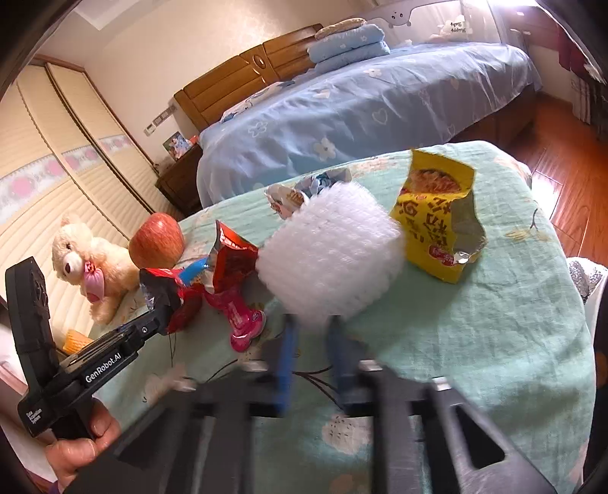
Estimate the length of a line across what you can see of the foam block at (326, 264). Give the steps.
True span ≈ 7.0 cm
Edges: (283, 304), (385, 210)
Apparent span = √((385 - 283)² + (304 - 210)²) = 139 px
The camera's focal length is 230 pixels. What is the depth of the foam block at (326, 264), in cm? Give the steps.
Depth = focal length × true span / apparent span = 230 × 7.0 / 139 = 11.6 cm
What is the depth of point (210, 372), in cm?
15.5
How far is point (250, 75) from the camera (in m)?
1.715
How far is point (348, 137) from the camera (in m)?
0.393
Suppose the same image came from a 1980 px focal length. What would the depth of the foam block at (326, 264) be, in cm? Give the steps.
Depth = focal length × true span / apparent span = 1980 × 7.0 / 139 = 99.7 cm
